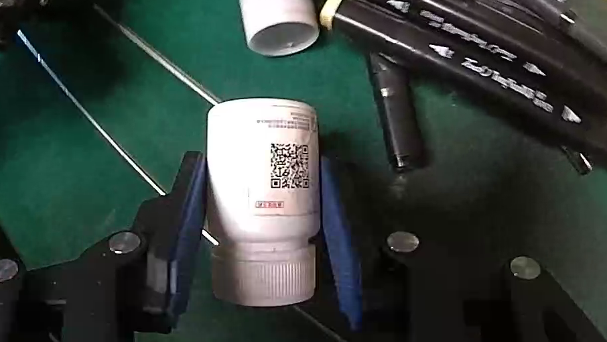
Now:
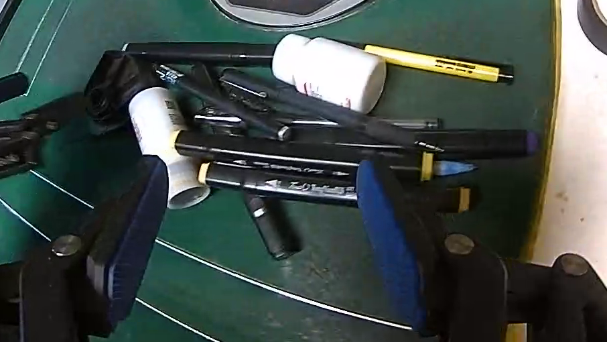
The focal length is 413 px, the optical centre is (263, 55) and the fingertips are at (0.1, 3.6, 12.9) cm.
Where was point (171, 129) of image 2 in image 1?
out of view
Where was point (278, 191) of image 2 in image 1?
[440, 65]
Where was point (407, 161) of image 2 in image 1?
out of view
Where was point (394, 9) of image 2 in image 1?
out of view
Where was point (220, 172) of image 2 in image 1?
[358, 12]
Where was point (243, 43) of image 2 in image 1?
out of view
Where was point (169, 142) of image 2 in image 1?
out of view
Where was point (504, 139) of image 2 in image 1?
out of view
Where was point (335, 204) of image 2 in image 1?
[499, 116]
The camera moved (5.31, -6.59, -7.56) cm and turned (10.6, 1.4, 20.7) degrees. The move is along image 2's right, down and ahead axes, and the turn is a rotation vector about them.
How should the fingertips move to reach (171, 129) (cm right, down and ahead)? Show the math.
Match in image 1: out of view, so can't triangulate
Depth by eye ≈ 25.3 cm
Right of the camera ≈ -5.8 cm
Down from the camera ≈ 4.7 cm
From the fingertips = (right, down, depth) - fingertips = (-5.8, 4.7, 25.3) - (0.1, 3.6, 12.9) = (-5.9, 1.1, 12.4) cm
Between the fingers? no
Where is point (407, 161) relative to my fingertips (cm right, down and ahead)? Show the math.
Match in image 1: out of view, so can't triangulate
Depth by eye ≈ 18.9 cm
Right of the camera ≈ 7.1 cm
Down from the camera ≈ 5.2 cm
From the fingertips = (right, down, depth) - fingertips = (7.1, 5.2, 18.9) - (0.1, 3.6, 12.9) = (7.0, 1.6, 6.0) cm
Between the fingers? no
